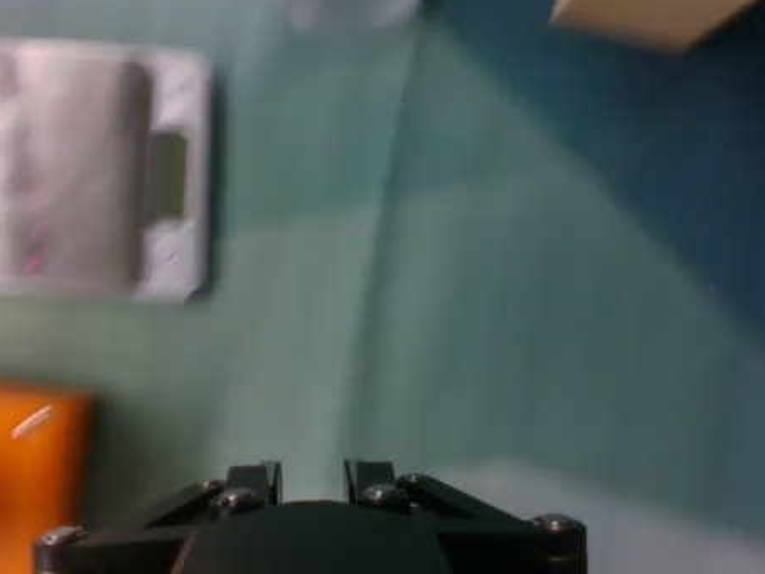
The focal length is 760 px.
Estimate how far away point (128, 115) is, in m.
0.313
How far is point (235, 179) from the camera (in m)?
0.326
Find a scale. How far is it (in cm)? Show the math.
Position in the image: (46, 159)
Edge pixels: (39, 294), (54, 42)
Size in pixels = sqrt((54 - 39)^2 + (294 - 42)^2) = 252 px
True size: about 10.3 cm
Depth = focal length * true size / size in pixels = 760 * 10.3 / 252 = 31.1 cm
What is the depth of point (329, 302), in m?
0.324
